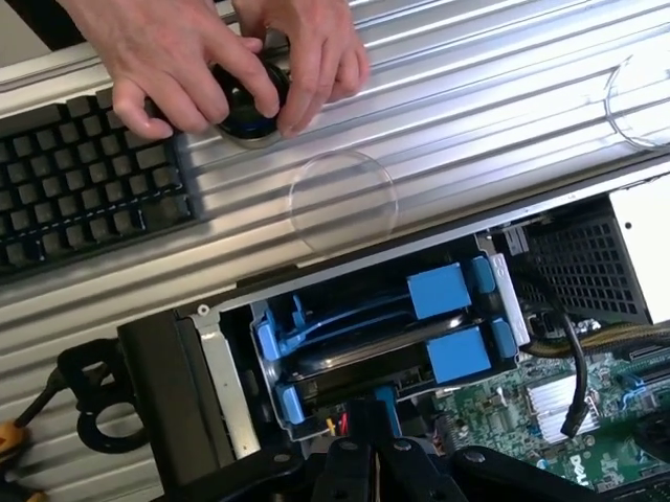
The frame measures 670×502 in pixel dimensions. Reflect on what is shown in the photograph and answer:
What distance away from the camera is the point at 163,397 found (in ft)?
0.58

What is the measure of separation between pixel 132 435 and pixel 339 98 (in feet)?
1.07

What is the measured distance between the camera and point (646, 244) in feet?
0.61

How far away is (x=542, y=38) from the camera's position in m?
0.37

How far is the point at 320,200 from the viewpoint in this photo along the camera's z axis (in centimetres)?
36.0

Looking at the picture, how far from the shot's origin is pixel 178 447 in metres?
0.18

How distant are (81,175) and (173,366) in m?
0.22

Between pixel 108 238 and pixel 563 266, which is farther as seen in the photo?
pixel 108 238

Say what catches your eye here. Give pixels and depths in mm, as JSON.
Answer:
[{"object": "drive cage", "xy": [261, 334], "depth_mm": 187}, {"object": "worktop", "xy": [470, 116], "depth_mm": 365}]

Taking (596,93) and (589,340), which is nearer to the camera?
(589,340)

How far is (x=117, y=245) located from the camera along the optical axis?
0.34m

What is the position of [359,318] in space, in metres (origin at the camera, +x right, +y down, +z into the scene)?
(0.014, 0.034, 0.222)

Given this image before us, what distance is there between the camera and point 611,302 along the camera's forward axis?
0.683 ft

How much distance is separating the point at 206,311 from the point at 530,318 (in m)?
0.26

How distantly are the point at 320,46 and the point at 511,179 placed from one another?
0.20m

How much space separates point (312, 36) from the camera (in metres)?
0.28

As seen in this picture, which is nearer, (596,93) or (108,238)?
(108,238)

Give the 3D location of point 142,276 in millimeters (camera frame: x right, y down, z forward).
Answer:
(-164, 18, 352)
